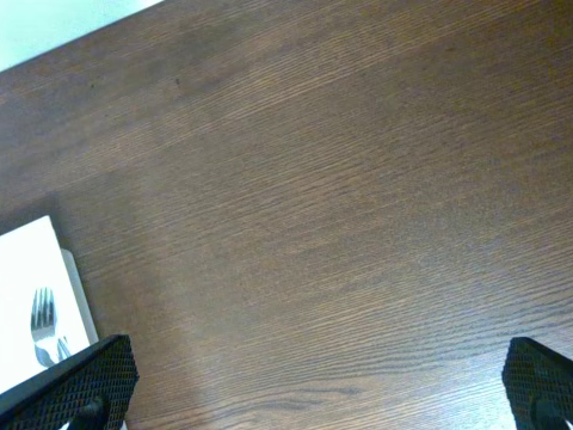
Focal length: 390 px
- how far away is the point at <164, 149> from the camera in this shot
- Roughly 0.390 m.
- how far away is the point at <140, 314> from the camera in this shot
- Roughly 0.384 m.
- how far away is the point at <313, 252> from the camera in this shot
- Roughly 0.353 m.
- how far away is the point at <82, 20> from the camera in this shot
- Roughly 0.400 m.
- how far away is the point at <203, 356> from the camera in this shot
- Roughly 0.368 m.
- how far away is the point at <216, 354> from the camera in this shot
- Roughly 0.366 m.
